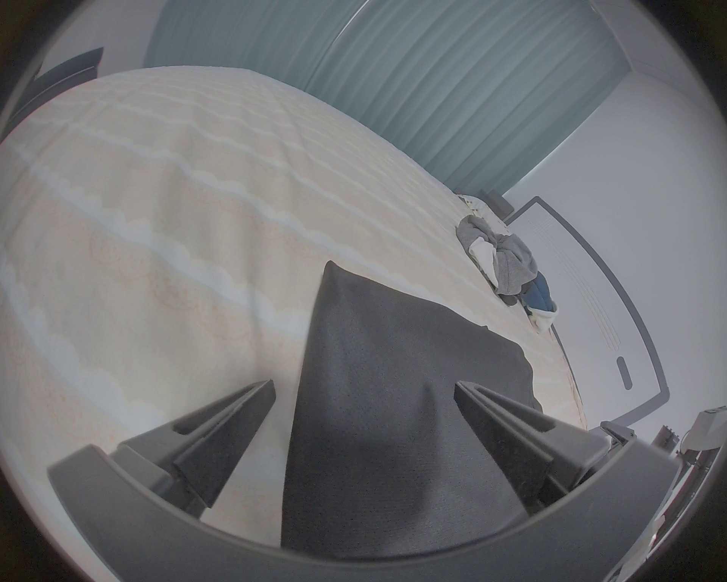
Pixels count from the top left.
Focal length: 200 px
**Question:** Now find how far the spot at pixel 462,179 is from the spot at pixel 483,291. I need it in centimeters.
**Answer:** 151.4

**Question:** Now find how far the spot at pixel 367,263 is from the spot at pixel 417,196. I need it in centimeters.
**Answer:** 35.6

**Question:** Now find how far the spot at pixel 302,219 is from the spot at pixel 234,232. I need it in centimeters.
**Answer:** 5.9

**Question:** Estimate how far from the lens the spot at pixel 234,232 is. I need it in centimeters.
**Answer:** 11.2

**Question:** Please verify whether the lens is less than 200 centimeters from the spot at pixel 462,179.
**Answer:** Yes

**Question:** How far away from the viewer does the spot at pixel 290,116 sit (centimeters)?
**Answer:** 30.8

